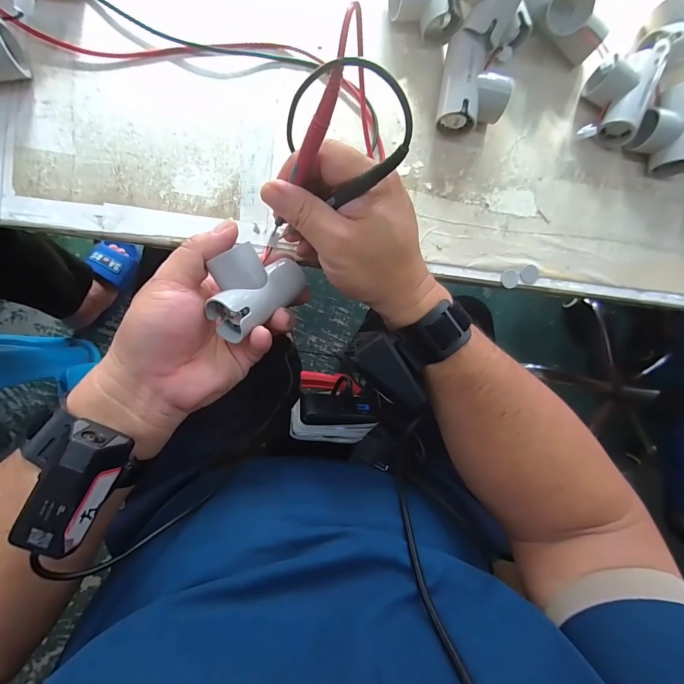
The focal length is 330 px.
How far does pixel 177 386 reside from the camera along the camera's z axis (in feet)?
0.72

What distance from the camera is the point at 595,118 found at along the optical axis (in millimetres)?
325

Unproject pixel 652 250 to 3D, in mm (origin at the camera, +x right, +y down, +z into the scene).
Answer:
(322, -95, 346)

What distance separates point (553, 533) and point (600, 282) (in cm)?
24.9

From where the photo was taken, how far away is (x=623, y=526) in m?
0.23

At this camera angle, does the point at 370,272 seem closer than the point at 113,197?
Yes

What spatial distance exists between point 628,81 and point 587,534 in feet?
1.28

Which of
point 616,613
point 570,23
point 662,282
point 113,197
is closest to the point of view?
point 616,613

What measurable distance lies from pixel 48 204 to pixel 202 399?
195 millimetres

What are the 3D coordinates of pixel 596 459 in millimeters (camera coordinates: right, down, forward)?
(187, 86, 246)

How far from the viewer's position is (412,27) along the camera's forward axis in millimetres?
302

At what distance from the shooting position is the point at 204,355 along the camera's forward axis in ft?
0.77

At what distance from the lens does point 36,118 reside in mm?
254

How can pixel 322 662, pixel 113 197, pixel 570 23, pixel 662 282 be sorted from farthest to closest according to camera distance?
pixel 662 282, pixel 570 23, pixel 113 197, pixel 322 662

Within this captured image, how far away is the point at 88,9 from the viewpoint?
0.26m

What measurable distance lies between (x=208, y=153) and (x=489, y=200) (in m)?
0.25

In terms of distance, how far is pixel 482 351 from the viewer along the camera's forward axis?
0.24m

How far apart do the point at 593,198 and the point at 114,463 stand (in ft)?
1.51

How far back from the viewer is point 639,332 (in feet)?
3.95

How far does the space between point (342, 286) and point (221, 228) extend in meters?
0.09

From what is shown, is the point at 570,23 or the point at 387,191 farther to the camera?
the point at 570,23

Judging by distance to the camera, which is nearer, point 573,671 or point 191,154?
point 573,671

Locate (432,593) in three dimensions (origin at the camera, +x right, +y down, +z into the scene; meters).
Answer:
(0.057, 0.158, 0.210)
